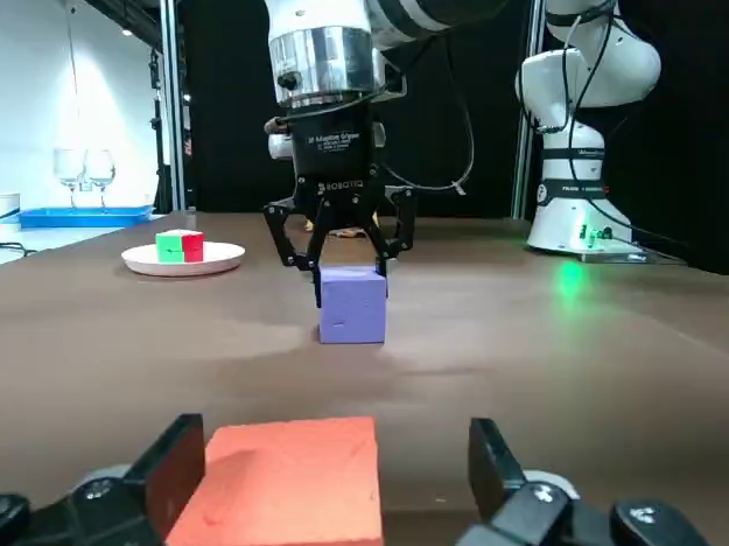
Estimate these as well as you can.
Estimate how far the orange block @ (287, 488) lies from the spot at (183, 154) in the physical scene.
60.4 in.
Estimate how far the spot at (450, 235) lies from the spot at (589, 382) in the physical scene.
32.9 in.
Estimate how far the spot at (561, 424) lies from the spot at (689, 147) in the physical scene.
30.6 in.
